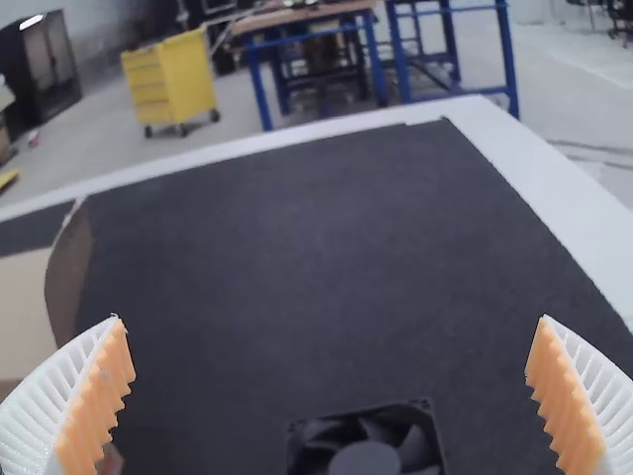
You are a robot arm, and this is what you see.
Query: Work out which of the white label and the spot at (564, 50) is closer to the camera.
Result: Not found.
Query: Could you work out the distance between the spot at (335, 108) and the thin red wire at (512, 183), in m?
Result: Can't see any thin red wire.
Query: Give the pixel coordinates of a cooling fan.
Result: (366, 444)
